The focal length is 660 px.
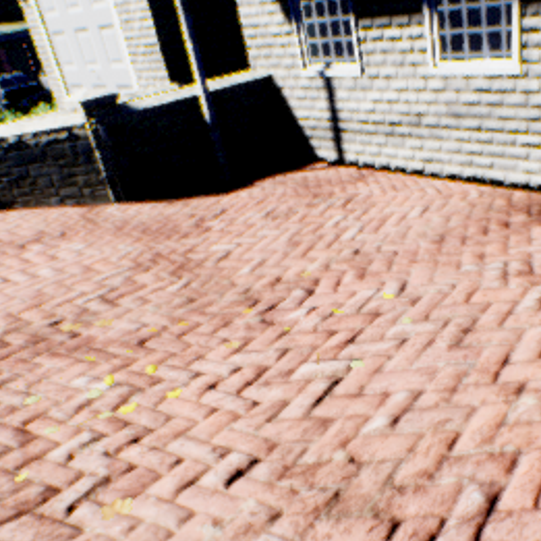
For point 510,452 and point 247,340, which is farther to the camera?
point 247,340

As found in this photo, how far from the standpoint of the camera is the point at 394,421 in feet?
10.5

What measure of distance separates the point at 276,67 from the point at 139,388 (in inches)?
222

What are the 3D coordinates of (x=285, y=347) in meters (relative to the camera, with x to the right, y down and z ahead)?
(0.10, 0.49, 4.14)

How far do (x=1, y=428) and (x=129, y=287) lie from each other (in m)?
1.89

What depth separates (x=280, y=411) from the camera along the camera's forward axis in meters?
3.48

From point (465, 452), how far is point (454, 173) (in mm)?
4390

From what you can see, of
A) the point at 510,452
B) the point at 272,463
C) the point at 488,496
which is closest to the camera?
the point at 488,496

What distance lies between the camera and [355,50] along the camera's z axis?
23.8ft

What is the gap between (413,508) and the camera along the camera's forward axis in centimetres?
261

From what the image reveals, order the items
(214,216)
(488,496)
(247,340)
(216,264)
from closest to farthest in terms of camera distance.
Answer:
(488,496) < (247,340) < (216,264) < (214,216)

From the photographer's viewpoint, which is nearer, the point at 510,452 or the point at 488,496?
the point at 488,496

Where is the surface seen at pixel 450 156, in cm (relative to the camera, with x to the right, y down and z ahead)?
(184, -112, 672)

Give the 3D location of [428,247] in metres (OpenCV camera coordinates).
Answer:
(1.28, -0.17, 5.27)

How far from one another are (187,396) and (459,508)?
175cm

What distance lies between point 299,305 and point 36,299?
2.17m

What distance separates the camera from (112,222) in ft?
23.6

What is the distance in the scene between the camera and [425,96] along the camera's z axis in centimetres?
673

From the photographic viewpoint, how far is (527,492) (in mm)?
2561

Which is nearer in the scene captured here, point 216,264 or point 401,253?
point 401,253

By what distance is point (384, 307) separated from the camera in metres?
4.40

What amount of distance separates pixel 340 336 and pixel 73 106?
186 inches

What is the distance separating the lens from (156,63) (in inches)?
433
